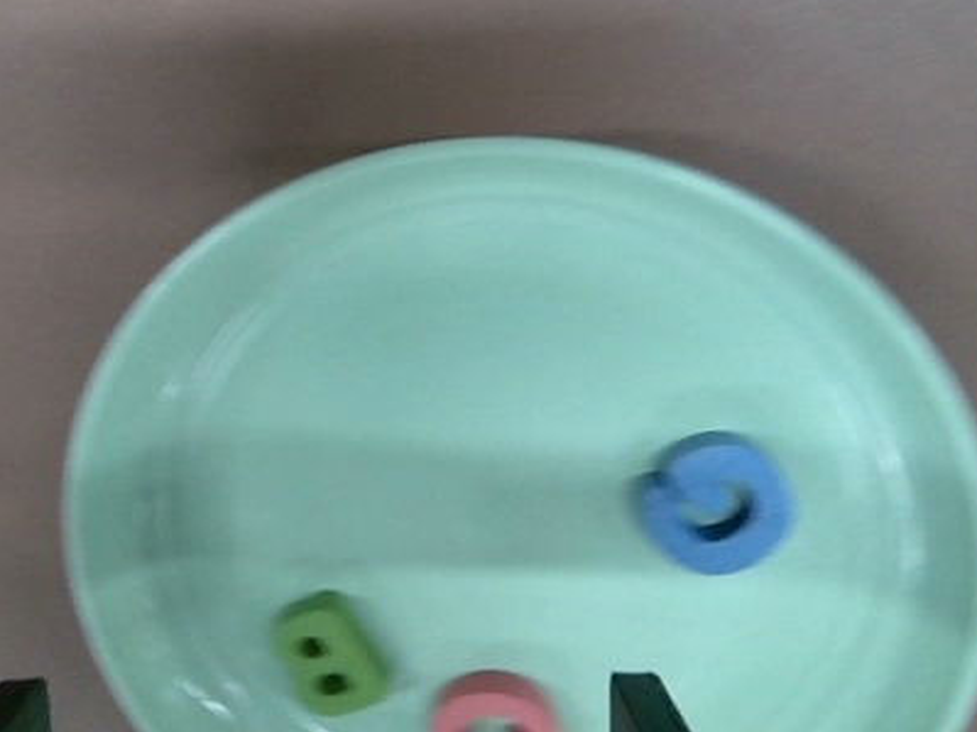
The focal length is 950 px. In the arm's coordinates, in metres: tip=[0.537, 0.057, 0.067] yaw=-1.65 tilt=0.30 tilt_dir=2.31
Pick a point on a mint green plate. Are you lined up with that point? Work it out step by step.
Mint green plate: at (395, 392)
Going straight down, the gripper lands at: (401, 507)
Gap right in the picture ≈ -0.001 m
Gap up in the picture ≈ 0.029 m
Picture right, in the arm's axes = (cos(yaw), sin(yaw)) = (cos(-1.65), sin(-1.65)) = (-0.079, -0.997)
Picture up, in the arm's axes = (-sin(yaw), cos(yaw)) = (0.997, -0.079)
Move = gap right × picture right + gap up × picture up = -0.001 × (-0.079, -0.997) + 0.029 × (0.997, -0.079) = (0.029, -0.001) m
Target = tip + move = (0.537, 0.057) + (0.029, -0.001) = (0.566, 0.056) m
Length of the move = √(0.029² + (-0.001)²) = 0.029 m
Lined up (within 0.02 m)? 0.029 ≥ 0.02, so no
